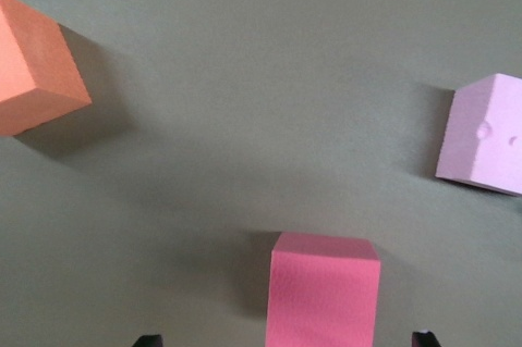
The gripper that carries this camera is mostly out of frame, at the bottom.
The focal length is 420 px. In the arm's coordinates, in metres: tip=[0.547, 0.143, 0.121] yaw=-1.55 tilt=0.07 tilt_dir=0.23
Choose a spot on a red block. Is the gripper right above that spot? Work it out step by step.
Red block: pixel (323, 296)
Going straight down, the gripper lands at: (296, 291)
Offset right in the picture ≈ 0.014 m
Offset up in the picture ≈ -0.002 m
Picture right, in the arm's axes = (cos(yaw), sin(yaw)) = (cos(-1.55), sin(-1.55)) = (0.021, -1.000)
Picture up, in the arm's axes = (-sin(yaw), cos(yaw)) = (1.000, 0.021)
Move = offset right · picture right + offset up · picture up = 0.014 · (0.021, -1.000) + (-0.002) · (1.000, 0.021) = (-0.002, -0.014) m
Goal = tip + move = (0.547, 0.143) + (-0.002, -0.014) = (0.545, 0.129) m
Distance to move = √((-0.002)² + (-0.014)²) = 0.014 m
Lined up (within 0.02 m)? 0.014 < 0.02, so yes
